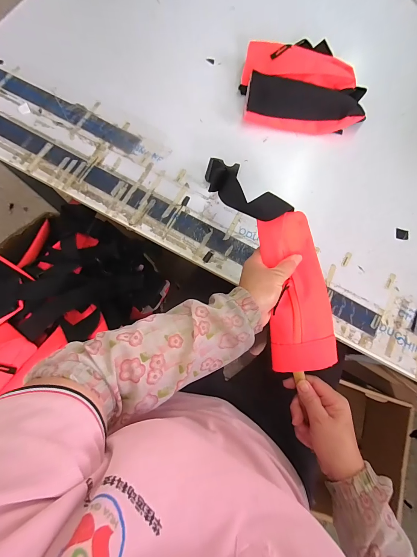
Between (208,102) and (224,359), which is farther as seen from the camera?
(208,102)

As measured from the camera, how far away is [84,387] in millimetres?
264

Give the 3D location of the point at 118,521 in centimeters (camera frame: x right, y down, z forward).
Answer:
(-4.9, 13.4, 16.1)

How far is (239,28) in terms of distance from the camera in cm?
60.3

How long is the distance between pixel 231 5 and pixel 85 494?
0.890 meters

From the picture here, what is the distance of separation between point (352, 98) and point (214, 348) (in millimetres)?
546

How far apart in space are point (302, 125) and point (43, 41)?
0.600 meters

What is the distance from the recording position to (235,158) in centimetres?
53.2

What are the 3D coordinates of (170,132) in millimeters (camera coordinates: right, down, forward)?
(-76, -294, 549)

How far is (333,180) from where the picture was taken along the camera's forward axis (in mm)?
521

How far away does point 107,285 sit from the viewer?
595 mm

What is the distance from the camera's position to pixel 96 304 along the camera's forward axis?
60.7 centimetres

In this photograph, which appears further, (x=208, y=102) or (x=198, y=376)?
(x=208, y=102)

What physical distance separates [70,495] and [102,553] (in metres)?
0.034

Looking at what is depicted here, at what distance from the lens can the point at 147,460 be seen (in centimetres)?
21.7

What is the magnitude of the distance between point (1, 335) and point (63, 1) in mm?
752

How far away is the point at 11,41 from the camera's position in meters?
0.601

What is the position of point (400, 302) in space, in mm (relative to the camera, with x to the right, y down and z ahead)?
(328, 40, 462)

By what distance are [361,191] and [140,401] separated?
520 millimetres

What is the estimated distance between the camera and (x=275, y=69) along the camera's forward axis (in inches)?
20.74

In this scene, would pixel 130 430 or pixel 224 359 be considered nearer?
pixel 130 430

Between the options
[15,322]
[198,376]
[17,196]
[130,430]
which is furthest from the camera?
[17,196]

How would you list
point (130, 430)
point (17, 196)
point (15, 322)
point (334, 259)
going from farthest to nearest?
point (17, 196), point (15, 322), point (334, 259), point (130, 430)
